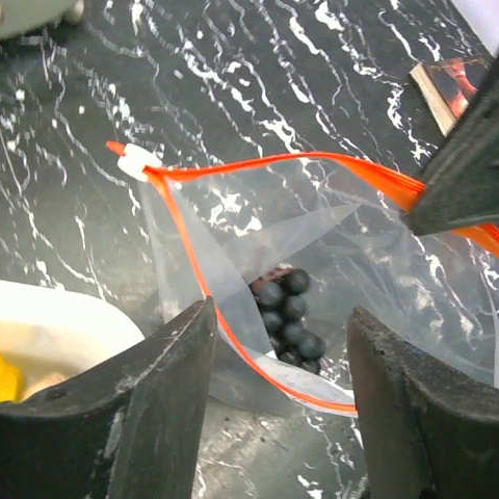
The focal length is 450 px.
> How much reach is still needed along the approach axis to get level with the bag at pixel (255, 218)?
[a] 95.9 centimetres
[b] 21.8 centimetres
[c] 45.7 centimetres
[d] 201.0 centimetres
b
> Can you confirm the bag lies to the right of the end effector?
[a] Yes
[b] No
b
